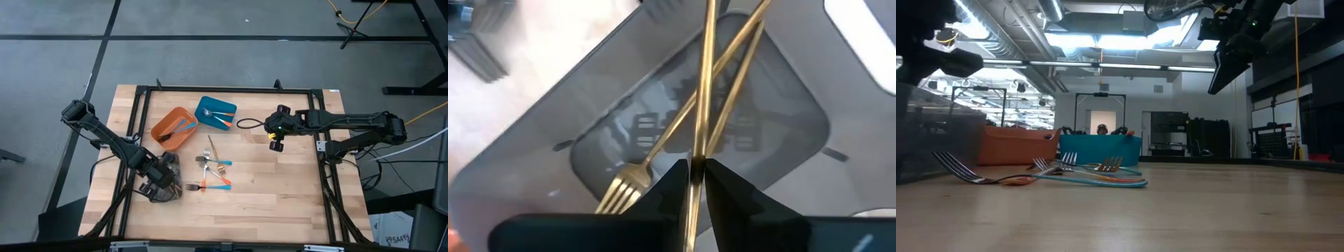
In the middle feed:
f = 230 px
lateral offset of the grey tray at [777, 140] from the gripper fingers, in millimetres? Right: 68 millimetres
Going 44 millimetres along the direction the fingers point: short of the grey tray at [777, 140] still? Yes
